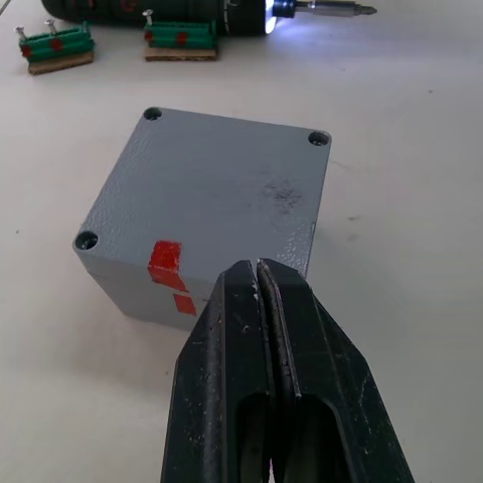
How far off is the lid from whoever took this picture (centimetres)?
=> 14.0
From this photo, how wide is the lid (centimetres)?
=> 7.5
